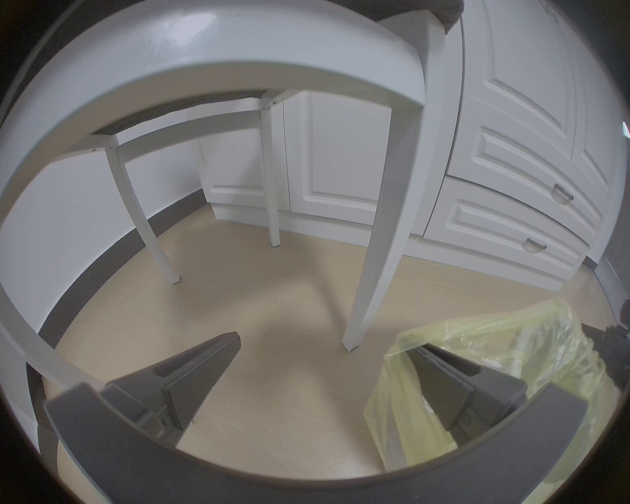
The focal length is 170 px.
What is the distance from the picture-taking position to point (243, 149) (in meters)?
0.441

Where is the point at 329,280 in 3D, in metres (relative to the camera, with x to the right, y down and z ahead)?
(0.037, 0.070, 0.426)

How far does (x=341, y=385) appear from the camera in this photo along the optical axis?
238mm

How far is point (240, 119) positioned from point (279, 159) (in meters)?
0.161

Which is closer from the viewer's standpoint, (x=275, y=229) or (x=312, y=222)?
(x=275, y=229)

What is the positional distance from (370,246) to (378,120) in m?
0.331

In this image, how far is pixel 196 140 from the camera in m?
0.460

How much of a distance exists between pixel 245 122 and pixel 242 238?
0.377m

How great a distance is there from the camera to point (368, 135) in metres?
0.327

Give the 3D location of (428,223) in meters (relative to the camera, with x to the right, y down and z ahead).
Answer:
(0.308, -0.079, 0.405)

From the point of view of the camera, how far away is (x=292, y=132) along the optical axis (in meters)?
0.373

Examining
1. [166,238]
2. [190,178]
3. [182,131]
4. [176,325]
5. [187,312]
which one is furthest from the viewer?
[190,178]

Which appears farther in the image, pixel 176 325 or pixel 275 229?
pixel 275 229

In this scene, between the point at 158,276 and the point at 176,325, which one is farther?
the point at 158,276

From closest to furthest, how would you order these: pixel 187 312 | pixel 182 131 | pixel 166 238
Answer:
pixel 182 131, pixel 187 312, pixel 166 238

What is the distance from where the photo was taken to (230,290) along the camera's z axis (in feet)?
1.304

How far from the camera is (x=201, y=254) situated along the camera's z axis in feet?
1.657

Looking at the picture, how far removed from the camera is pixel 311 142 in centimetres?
37.8

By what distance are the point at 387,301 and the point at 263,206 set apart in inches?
18.61

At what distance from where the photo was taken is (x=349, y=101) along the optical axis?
29.2 cm

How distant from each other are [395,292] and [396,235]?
32.0cm

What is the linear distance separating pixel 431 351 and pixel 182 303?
494mm

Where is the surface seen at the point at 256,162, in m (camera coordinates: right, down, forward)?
(-0.172, -0.268, 0.456)
